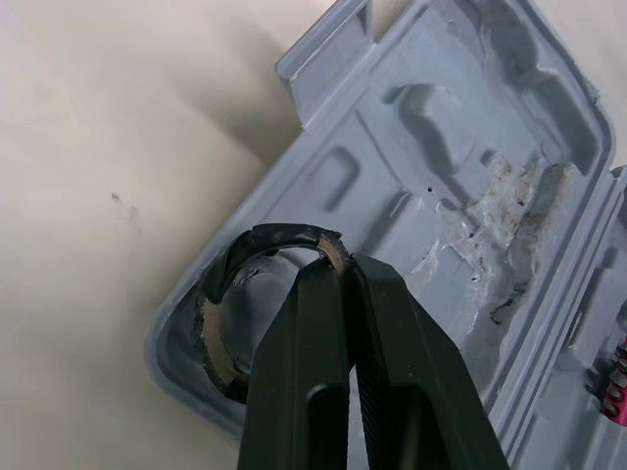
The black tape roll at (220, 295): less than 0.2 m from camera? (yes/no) yes
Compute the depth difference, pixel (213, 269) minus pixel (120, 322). approximately -0.021 m
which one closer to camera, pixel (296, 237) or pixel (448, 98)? pixel (296, 237)
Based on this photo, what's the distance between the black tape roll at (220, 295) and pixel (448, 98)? approximately 0.115 m
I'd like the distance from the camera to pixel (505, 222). approximately 0.166 m
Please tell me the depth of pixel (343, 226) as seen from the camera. approximately 0.133 m
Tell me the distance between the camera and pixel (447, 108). approximately 0.148 m
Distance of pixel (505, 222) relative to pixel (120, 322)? approximately 0.153 m
